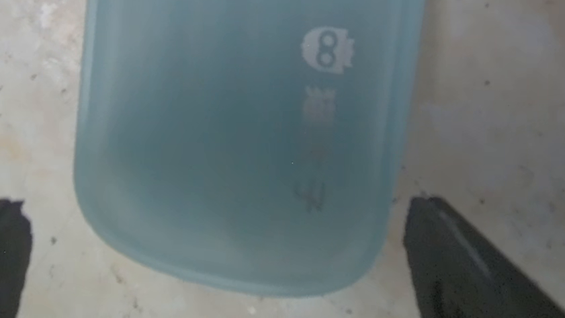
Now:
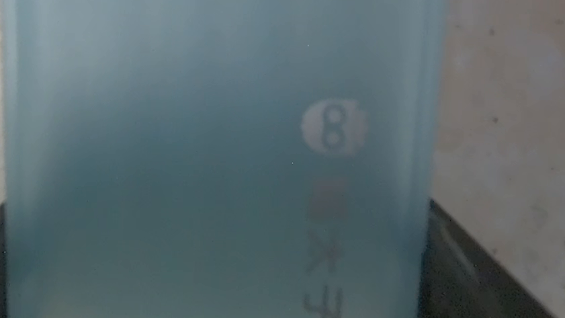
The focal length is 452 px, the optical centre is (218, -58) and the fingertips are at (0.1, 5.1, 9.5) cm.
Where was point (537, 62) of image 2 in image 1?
[527, 36]
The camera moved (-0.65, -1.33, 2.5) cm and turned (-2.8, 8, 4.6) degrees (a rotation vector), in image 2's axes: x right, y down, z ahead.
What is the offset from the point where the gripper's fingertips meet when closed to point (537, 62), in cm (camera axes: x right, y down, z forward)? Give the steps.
Match in image 1: (527, 36)
Lens distortion: small
Corrected for the turn = (527, 36) rotated by (2.8, -8, -4.6) degrees = (445, -14)
Parallax in x = 445 − 537 = -92 px
Pixels from centre = 445 − 218 = 227 px
Depth = (focal length × move right − pixels from centre × move ahead) ÷ parallax = (452 × (-0.65) − 227 × 2.5) ÷ (-92) = (-293.8 − 567.5) ÷ (-92) = -861.3 ÷ (-92) = 9.4 cm
Right of the camera ≈ 6.6 cm
Down from the camera ≈ 2.3 cm
Offset = (right, down, depth) − fingertips = (6.6, 2.3, 9.4) − (0.1, 5.1, 9.5) = (6.5, -2.8, -0.1) cm
Would closing now pinch that exact spot? no
